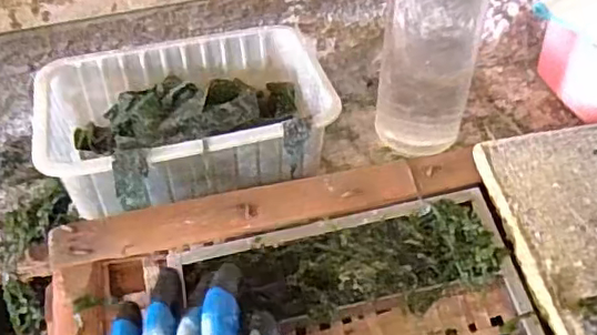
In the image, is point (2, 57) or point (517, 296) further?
point (2, 57)

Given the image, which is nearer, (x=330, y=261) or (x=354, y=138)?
(x=330, y=261)

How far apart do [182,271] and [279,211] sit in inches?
3.55

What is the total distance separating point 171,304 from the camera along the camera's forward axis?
0.42 meters

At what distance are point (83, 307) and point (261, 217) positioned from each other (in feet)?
0.49

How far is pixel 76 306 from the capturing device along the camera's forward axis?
458 mm

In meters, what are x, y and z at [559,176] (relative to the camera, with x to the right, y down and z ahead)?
(0.206, 0.007, 0.492)

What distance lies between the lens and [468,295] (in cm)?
46.3

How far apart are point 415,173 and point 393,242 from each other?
81 millimetres

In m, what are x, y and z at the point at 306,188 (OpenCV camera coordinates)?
(0.007, 0.017, 0.512)

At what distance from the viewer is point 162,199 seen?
550 millimetres

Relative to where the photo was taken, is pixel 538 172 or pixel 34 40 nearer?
pixel 538 172

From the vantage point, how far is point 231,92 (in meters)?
0.61

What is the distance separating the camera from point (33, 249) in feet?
1.74

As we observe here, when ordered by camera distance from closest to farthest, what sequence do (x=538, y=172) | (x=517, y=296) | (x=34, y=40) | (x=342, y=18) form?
(x=517, y=296) < (x=538, y=172) < (x=34, y=40) < (x=342, y=18)

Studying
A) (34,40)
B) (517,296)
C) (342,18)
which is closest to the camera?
(517,296)

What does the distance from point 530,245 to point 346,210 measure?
0.459 feet

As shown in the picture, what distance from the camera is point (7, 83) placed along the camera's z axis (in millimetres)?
613

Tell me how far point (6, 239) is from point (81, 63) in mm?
179

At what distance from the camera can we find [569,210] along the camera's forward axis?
47.5cm

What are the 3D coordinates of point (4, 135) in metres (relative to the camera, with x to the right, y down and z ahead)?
(-0.303, -0.033, 0.645)

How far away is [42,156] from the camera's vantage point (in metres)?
0.50

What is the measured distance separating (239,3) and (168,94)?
12.0 cm
